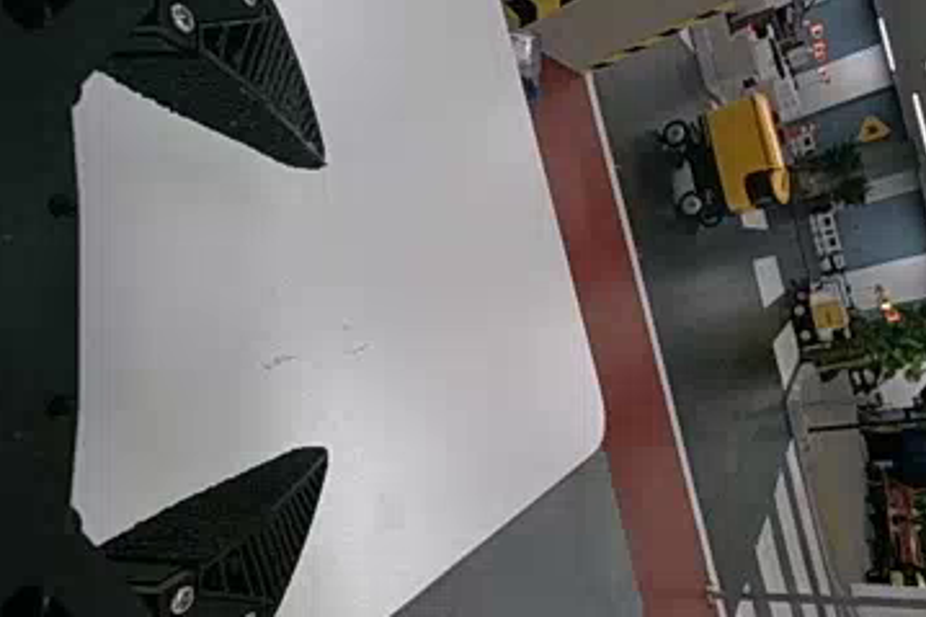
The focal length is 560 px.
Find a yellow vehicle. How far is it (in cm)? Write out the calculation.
Pixel: (731, 169)
Opposite edges: (711, 111), (740, 213)
Span in the image = √((740 − 711)² + (213 − 111)²) = 106 px
Real span ≈ 74.0 cm
Depth = focal length × real span ÷ span in the image = 560 × 74.0 ÷ 106 = 390.9 cm
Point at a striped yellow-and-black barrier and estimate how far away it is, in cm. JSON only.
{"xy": [633, 50], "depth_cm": 280.9}
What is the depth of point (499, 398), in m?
0.404
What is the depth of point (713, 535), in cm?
323.2
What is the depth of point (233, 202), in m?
0.262
